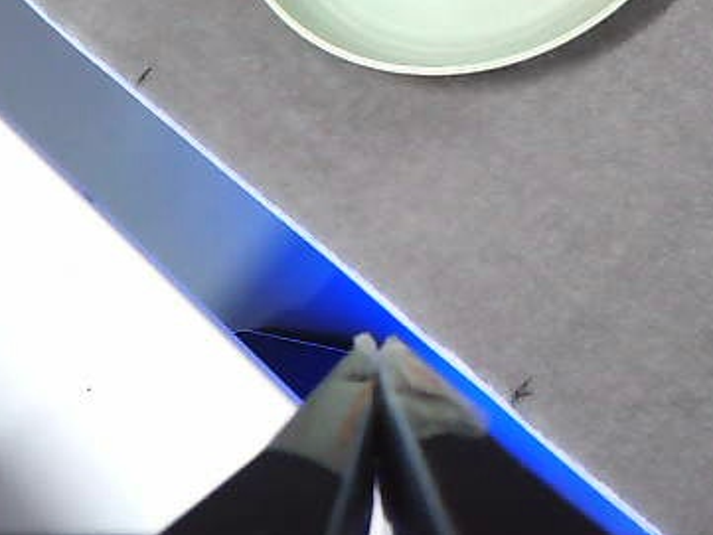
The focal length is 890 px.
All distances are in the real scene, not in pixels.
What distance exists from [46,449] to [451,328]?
6.77 inches

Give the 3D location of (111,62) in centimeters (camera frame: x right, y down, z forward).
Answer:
(-11.4, -9.6, 41.3)

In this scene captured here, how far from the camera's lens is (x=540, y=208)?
34.6cm

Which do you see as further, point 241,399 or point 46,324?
point 46,324

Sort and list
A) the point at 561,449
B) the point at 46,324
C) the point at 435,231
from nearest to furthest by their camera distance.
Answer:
the point at 561,449 → the point at 435,231 → the point at 46,324

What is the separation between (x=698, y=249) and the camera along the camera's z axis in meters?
0.326

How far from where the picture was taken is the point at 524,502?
0.089 m

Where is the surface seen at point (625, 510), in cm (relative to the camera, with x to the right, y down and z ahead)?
(9.3, 8.4, 31.4)

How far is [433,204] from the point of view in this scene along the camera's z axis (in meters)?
0.358

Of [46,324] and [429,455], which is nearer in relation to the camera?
[429,455]

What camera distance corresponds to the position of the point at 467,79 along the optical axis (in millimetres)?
366

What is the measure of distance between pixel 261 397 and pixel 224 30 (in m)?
0.168

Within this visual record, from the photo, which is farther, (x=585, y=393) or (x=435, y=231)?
(x=435, y=231)

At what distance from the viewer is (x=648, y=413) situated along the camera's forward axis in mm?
319

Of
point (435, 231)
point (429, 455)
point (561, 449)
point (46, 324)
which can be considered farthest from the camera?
point (46, 324)

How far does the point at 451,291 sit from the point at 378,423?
23.5 cm

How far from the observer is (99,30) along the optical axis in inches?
16.49

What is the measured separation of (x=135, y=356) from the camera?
0.372m

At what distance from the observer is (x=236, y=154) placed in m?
0.386

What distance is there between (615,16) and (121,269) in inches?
9.12

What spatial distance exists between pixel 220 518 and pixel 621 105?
0.300 metres

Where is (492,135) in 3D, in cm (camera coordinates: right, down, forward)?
(5.5, -5.4, 35.8)

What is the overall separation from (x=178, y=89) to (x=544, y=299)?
18.9 centimetres
